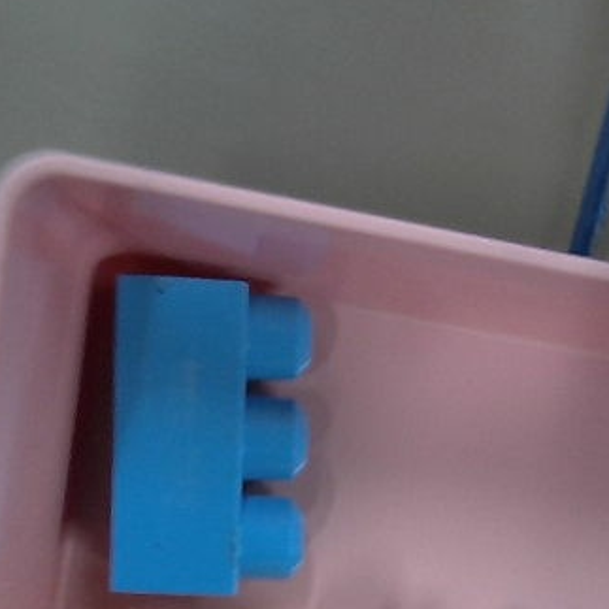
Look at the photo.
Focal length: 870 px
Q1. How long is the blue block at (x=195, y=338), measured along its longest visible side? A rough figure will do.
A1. 10 centimeters

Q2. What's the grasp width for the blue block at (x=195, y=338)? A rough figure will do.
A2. 7 centimeters

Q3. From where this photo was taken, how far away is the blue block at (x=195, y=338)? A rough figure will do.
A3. 27 centimeters

